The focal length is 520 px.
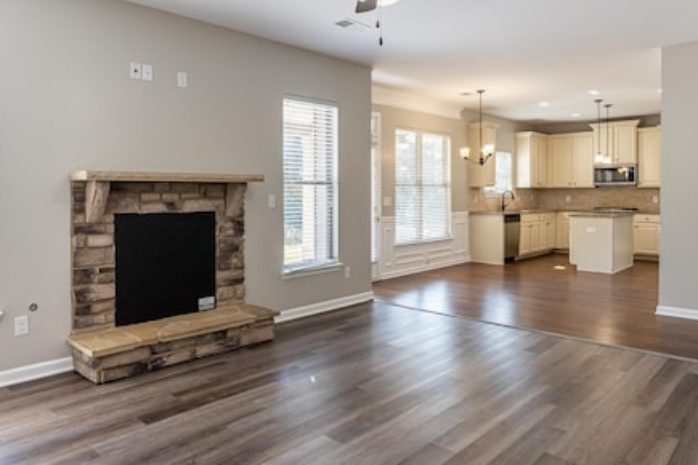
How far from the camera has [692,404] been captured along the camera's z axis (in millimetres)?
3334

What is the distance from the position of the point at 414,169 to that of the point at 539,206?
4.66 meters

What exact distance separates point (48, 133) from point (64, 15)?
0.87 meters

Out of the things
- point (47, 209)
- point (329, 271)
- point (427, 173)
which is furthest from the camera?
point (427, 173)

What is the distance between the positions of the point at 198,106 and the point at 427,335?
289cm

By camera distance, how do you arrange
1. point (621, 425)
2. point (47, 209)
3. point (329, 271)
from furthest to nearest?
point (329, 271), point (47, 209), point (621, 425)

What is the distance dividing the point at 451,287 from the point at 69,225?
16.3 feet

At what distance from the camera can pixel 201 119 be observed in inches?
178

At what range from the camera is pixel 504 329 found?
5039 millimetres

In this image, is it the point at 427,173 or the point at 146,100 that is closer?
the point at 146,100

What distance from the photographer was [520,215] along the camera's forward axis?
1003 cm

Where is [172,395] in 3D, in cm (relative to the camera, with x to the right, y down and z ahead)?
(-114, 105, 336)

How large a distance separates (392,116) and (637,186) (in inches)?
213

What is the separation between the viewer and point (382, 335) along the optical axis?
15.8 feet

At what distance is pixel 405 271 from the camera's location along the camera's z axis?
8242 mm

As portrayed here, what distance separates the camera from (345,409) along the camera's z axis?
320 cm

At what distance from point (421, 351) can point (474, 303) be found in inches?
79.8

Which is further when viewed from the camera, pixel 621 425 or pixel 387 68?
pixel 387 68

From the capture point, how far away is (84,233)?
12.4 ft

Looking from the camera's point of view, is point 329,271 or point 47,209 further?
point 329,271

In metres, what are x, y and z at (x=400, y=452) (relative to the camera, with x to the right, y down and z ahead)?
(0.25, 1.11, 2.67)

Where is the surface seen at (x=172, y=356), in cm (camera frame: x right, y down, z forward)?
(-134, 94, 392)

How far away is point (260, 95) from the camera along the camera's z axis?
500cm
